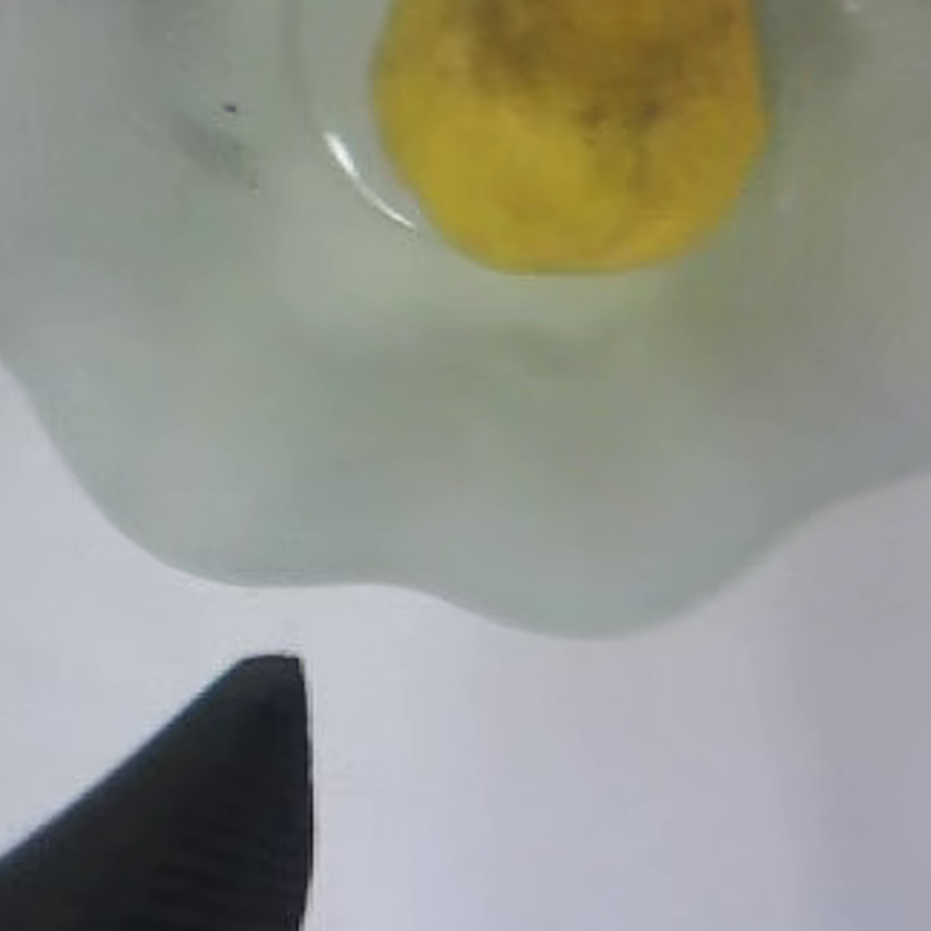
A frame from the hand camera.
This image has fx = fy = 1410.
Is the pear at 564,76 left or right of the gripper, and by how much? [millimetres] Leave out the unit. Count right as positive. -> -13
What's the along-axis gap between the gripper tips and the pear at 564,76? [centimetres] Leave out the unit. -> 11.3
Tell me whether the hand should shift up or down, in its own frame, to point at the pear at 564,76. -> up
